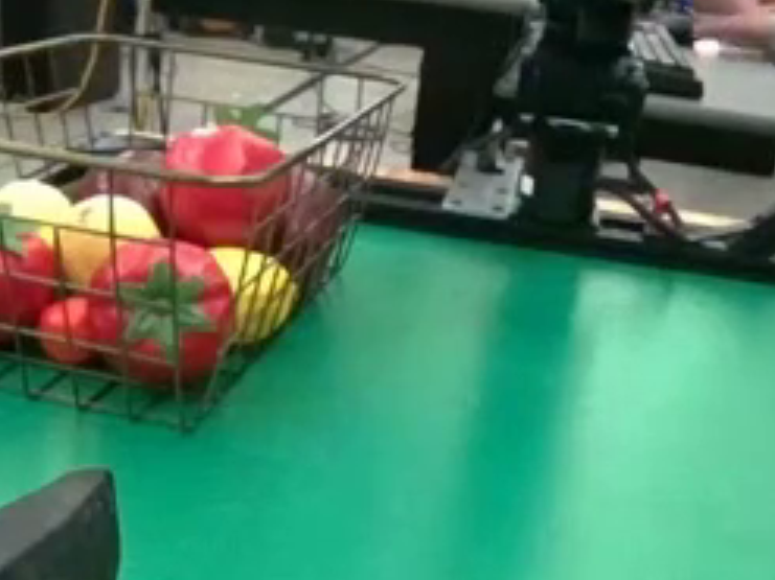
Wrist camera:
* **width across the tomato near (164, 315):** 0.066 meters.
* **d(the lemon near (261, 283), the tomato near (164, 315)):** 0.075 meters.
